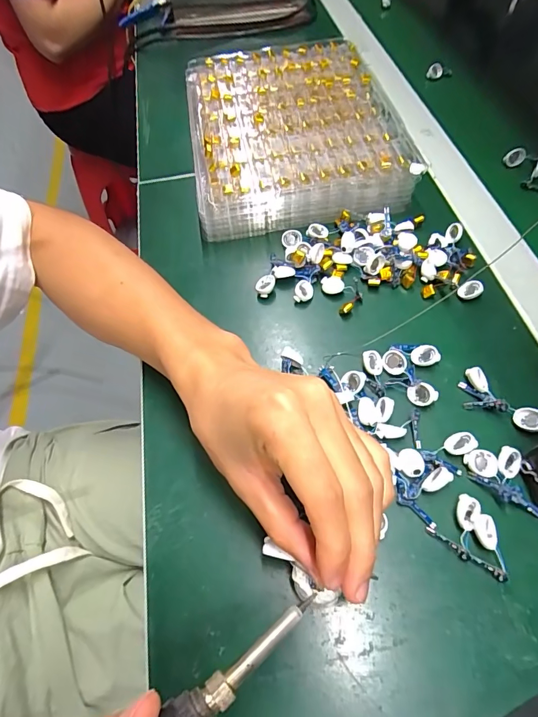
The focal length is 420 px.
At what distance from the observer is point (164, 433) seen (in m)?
0.287

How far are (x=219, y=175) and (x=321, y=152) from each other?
0.096 meters

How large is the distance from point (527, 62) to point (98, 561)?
119.1 cm

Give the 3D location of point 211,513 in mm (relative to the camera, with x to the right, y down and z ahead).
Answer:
(-36, 97, 261)

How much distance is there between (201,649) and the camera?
0.724ft

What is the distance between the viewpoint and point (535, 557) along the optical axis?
23.7 centimetres

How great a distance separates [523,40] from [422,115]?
0.597 m

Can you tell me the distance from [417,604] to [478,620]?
32mm

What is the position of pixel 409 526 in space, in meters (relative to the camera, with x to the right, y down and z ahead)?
(0.084, 0.100, 0.248)

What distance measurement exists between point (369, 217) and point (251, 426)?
0.856ft

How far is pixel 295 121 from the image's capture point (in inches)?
16.61

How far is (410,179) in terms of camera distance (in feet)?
1.217

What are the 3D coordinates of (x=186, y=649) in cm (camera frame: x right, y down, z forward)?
(-4.4, 15.5, 22.1)

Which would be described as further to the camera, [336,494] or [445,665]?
[445,665]

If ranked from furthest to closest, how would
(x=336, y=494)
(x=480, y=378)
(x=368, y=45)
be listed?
(x=368, y=45)
(x=480, y=378)
(x=336, y=494)

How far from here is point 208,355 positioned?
9.80 inches

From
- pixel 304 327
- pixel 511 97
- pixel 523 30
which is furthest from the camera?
pixel 511 97

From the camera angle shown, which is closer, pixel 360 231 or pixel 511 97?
pixel 360 231

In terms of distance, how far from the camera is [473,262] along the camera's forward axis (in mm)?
349

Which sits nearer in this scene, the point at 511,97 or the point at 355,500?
the point at 355,500

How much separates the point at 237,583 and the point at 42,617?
248mm

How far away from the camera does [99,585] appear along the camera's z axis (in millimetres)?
408

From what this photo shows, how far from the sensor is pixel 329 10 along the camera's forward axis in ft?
2.150
